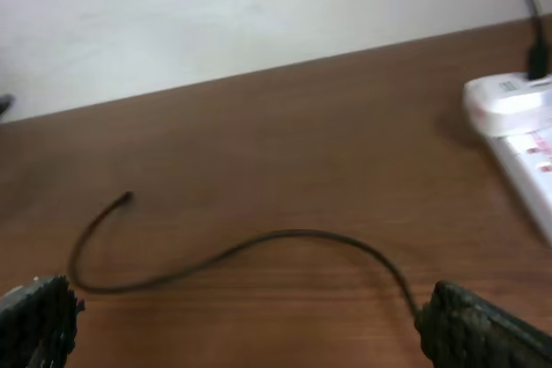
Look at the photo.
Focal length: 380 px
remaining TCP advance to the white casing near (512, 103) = 0.219 metres.
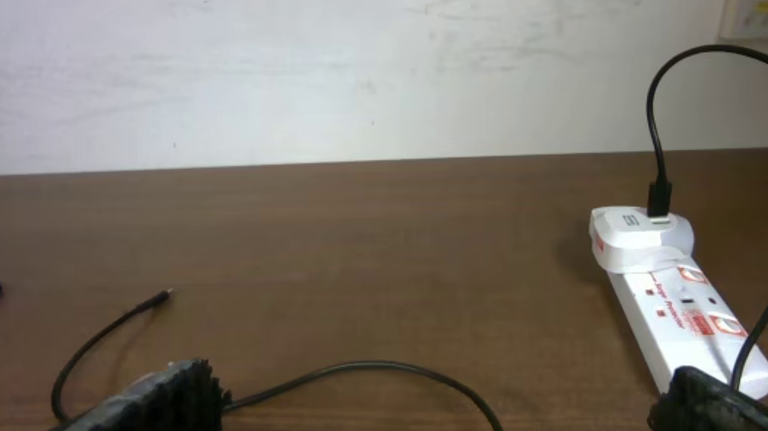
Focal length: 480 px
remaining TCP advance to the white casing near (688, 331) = 0.174 metres.
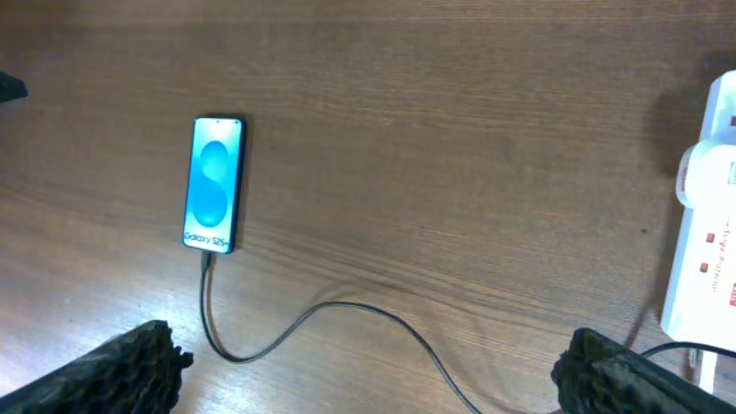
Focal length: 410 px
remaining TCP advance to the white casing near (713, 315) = 0.166 metres.
